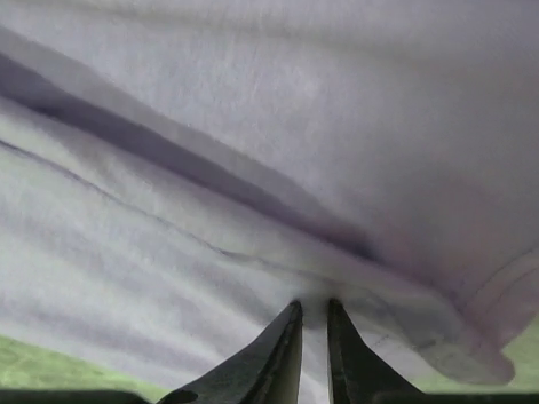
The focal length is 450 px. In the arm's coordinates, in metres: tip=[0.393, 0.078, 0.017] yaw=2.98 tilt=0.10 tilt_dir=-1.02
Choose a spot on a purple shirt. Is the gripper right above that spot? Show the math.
Purple shirt: at (296, 124)
Spot straight below the gripper: (313, 314)
Gap right in the picture: about -0.001 m
Gap up in the picture: about 0.070 m
Picture right, in the arm's axes = (cos(yaw), sin(yaw)) = (cos(2.98), sin(2.98)) = (-0.987, 0.161)
Picture up, in the arm's axes = (-sin(yaw), cos(yaw)) = (-0.161, -0.987)
Move = gap right * picture right + gap up * picture up = -0.001 * (-0.987, 0.161) + 0.070 * (-0.161, -0.987) = (-0.010, -0.069) m
Goal = tip + move = (0.393, 0.078) + (-0.010, -0.069) = (0.383, 0.009) m
Length of the move = sqrt((-0.010)^2 + (-0.069)^2) = 0.070 m
Lined up (within 0.02 m)? 0.070 >= 0.02, so no
